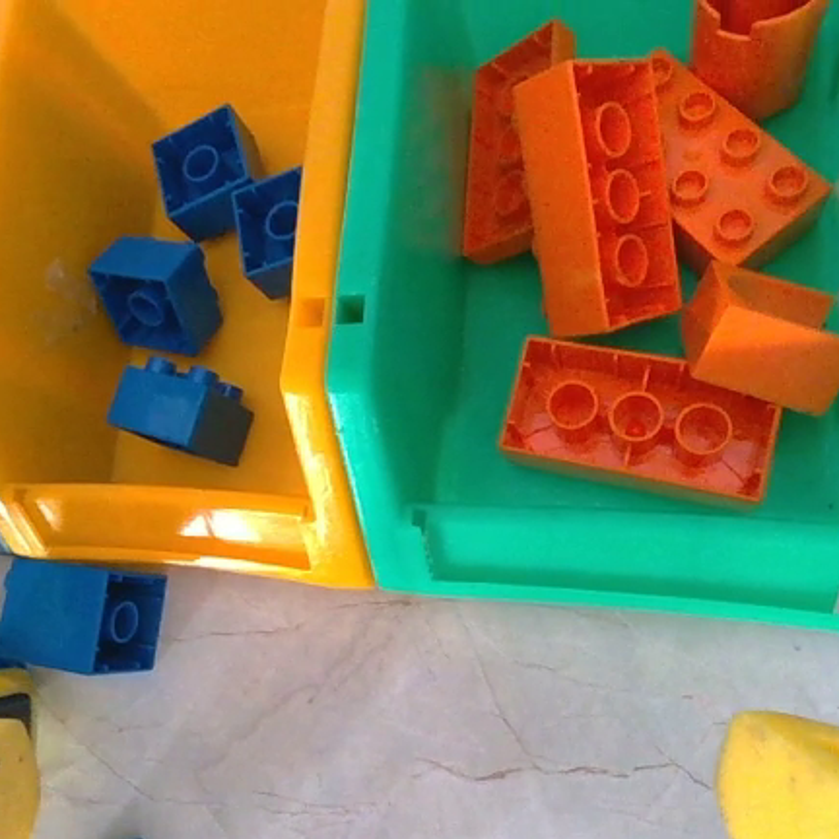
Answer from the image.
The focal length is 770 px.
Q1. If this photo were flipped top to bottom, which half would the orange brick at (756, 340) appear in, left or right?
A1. Right.

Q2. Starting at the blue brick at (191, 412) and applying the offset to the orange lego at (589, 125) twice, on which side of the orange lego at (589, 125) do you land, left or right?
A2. Right.

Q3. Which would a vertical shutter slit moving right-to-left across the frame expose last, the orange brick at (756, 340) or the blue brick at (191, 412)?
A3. The blue brick.

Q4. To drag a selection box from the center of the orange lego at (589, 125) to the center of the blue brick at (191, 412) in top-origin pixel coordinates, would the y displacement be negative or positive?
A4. Positive.

